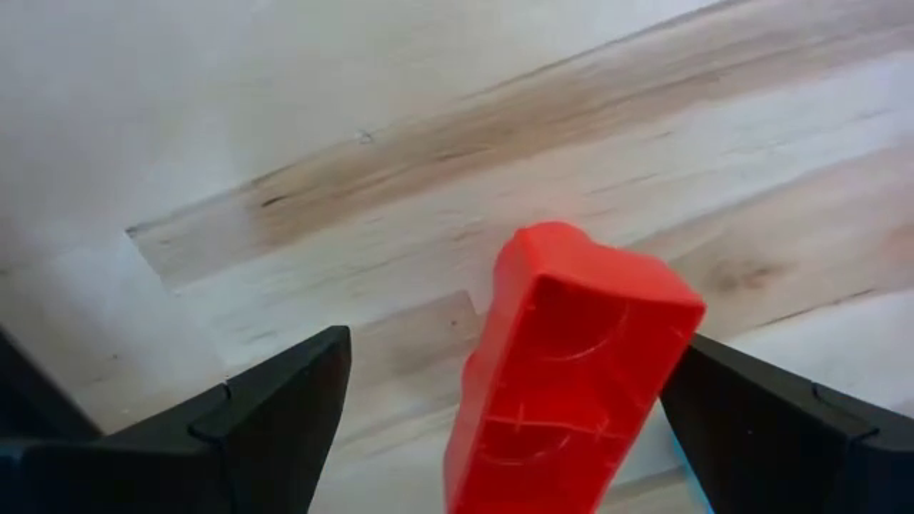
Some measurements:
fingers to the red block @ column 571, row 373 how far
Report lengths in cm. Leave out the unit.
2.9
